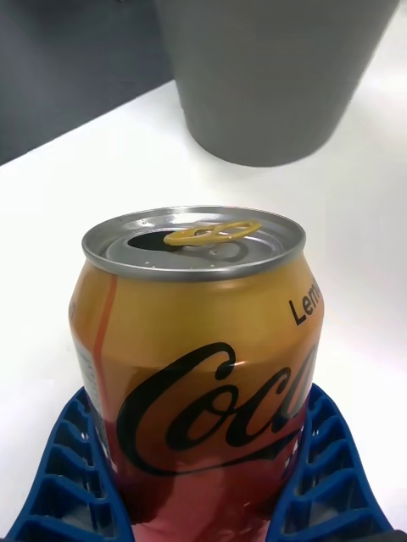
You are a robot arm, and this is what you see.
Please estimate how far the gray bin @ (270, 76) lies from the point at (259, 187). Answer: 10 cm.
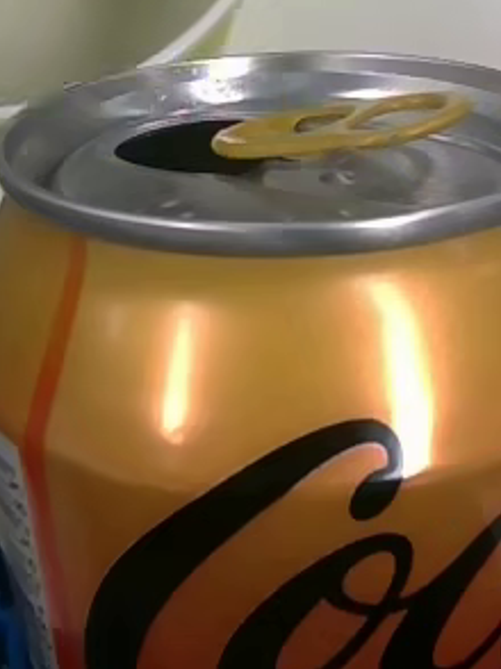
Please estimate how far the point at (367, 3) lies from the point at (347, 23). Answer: 2 cm.
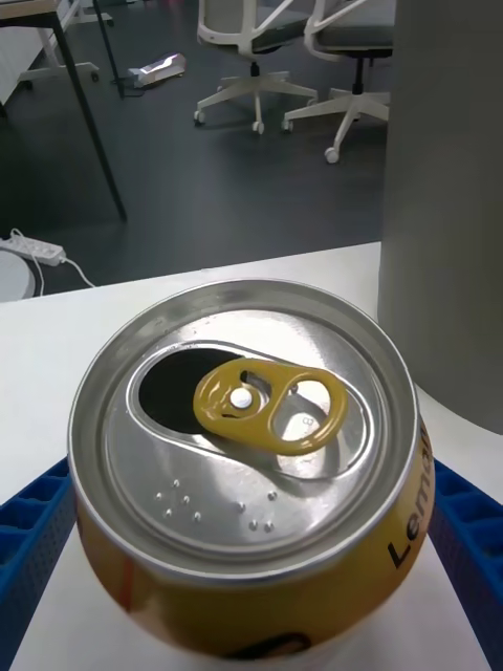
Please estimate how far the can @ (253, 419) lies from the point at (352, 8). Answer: 204 cm.
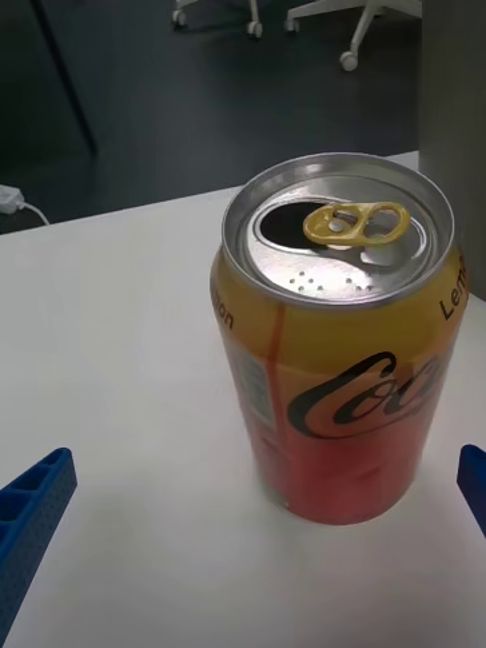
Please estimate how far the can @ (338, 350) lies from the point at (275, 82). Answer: 195 cm.
